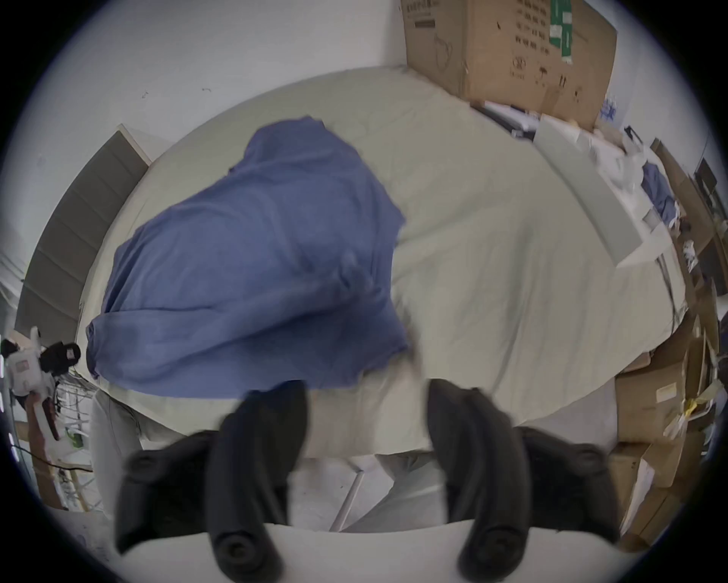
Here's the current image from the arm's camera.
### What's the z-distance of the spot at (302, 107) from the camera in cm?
39.5

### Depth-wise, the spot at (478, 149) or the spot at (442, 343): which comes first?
spot at (442, 343)

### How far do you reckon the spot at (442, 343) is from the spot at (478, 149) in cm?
29.3

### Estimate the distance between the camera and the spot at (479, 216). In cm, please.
20.3

